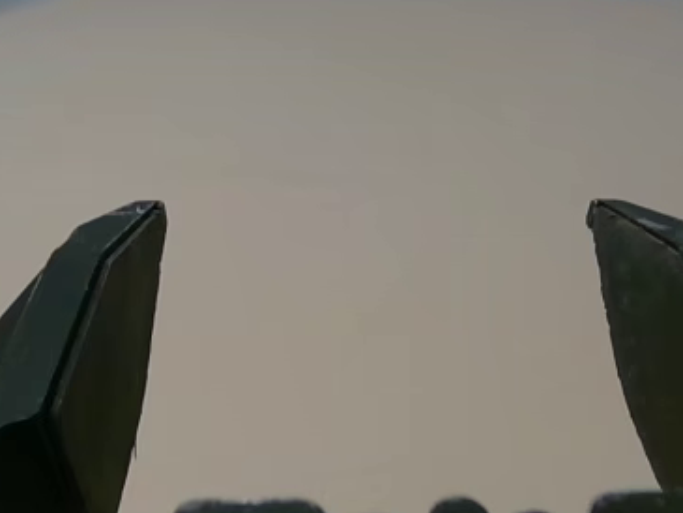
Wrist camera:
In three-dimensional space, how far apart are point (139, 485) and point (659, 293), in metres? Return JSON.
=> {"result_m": 0.200}
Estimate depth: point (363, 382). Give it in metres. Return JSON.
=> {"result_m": 0.287}
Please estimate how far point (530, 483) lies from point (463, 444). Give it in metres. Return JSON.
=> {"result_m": 0.026}
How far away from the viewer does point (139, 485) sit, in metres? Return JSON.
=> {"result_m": 0.252}
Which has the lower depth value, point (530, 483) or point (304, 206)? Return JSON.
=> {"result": "point (530, 483)"}
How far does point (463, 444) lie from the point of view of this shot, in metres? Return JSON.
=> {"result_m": 0.259}
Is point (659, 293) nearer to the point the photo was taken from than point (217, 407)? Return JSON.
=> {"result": true}
